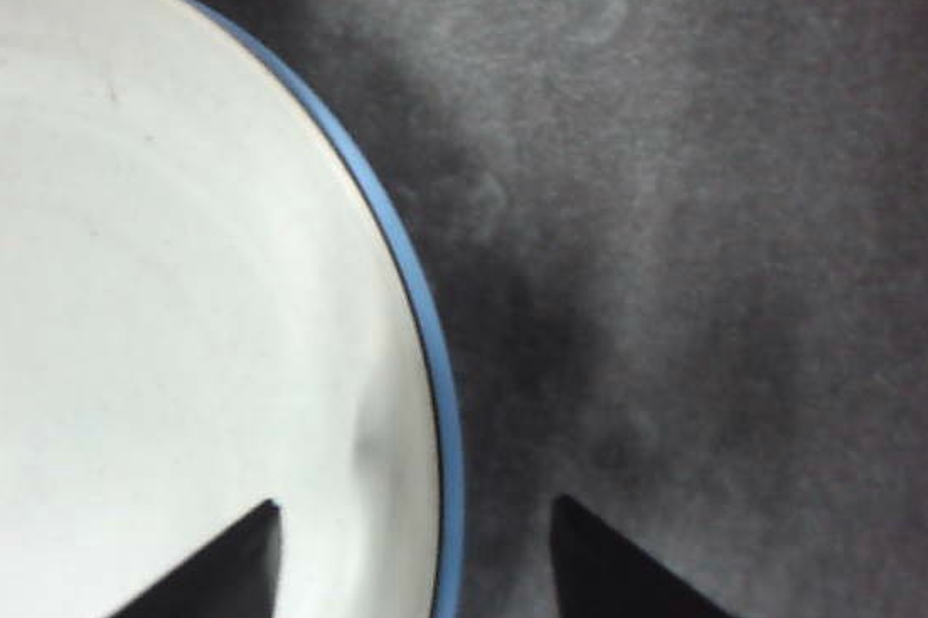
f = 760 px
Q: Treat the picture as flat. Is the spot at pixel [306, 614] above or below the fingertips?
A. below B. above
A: A. below
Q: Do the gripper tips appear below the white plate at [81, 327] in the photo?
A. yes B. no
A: A. yes
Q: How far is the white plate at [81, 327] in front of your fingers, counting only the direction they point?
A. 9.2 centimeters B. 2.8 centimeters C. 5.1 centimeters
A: C. 5.1 centimeters
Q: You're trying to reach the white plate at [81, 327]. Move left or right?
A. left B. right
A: A. left
